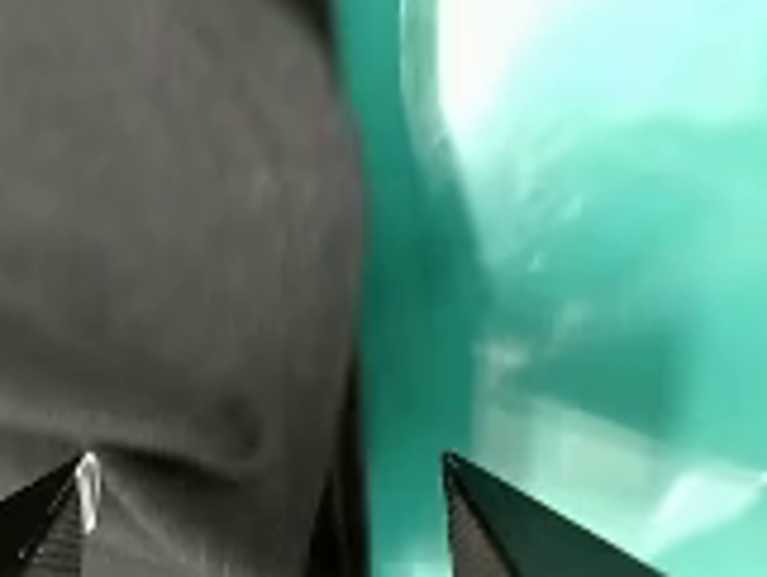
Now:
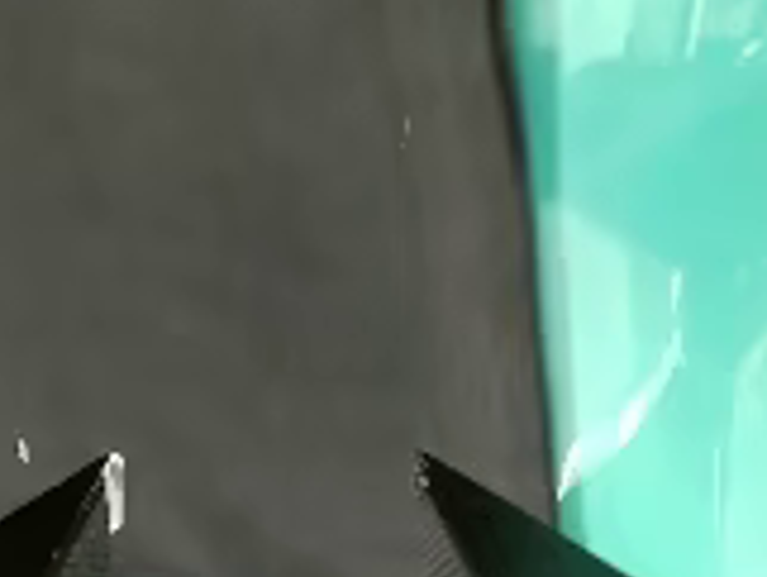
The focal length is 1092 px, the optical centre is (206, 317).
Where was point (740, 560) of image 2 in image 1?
out of view
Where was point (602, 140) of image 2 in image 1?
out of view
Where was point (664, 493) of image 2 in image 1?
out of view
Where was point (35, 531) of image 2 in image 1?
on the gripper
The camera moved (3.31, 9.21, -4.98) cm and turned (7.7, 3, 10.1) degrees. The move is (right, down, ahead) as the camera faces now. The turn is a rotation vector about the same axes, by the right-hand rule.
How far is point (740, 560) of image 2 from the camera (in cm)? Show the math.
Match in image 1: out of view, so can't triangulate
Estimated depth ≈ 23.3 cm
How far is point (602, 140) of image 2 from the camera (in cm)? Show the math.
Match in image 1: out of view, so can't triangulate
Estimated depth ≈ 21.0 cm
